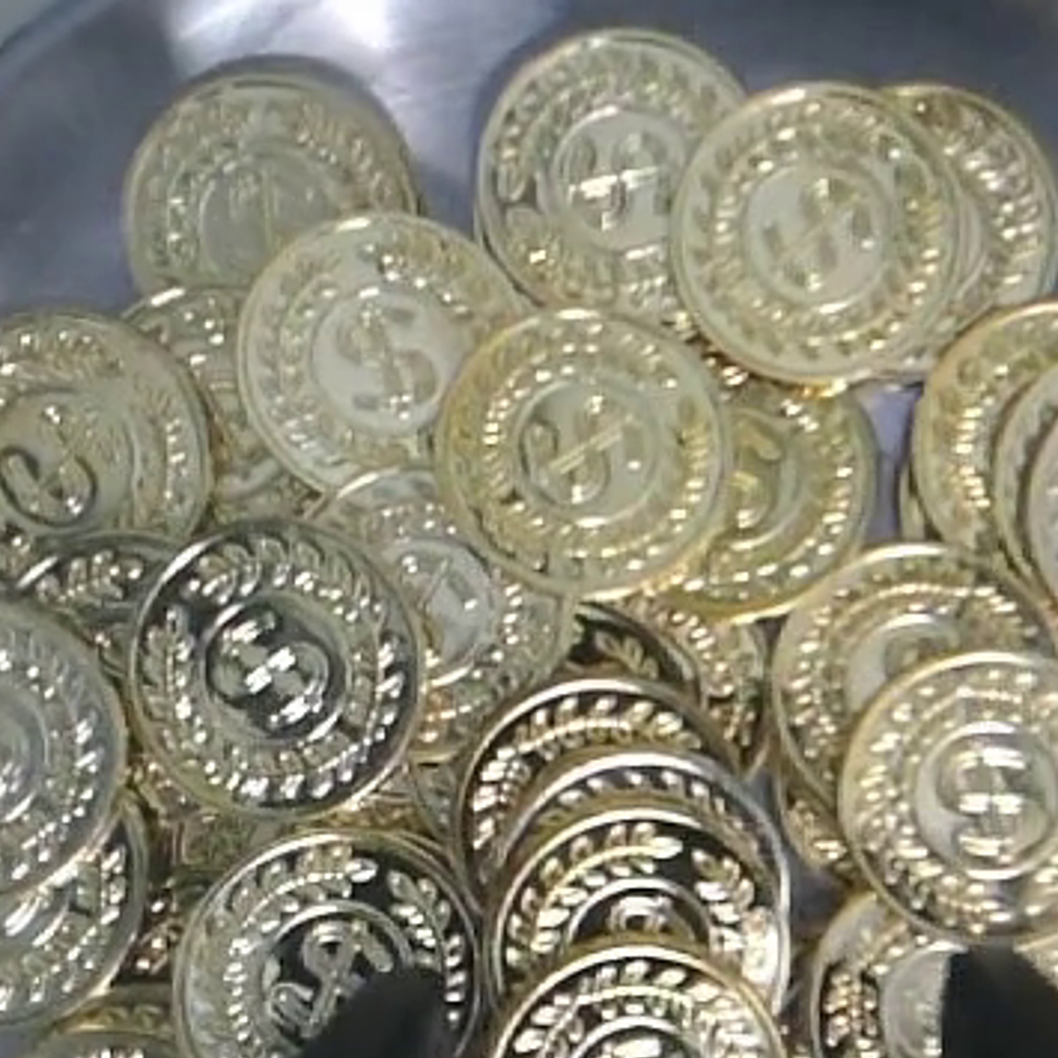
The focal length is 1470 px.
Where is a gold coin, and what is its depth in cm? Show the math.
Pixel: (818, 201)
Endpoints: (816, 84), (816, 382)
Apparent size = 382 - 84 = 298 px
Physical size ≈ 3.4 cm
Depth = focal length · physical size / apparent size = 1470 · 3.4 / 298 = 16.8 cm
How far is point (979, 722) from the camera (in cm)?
16.4
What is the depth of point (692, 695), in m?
0.17
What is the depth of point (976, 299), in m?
0.17
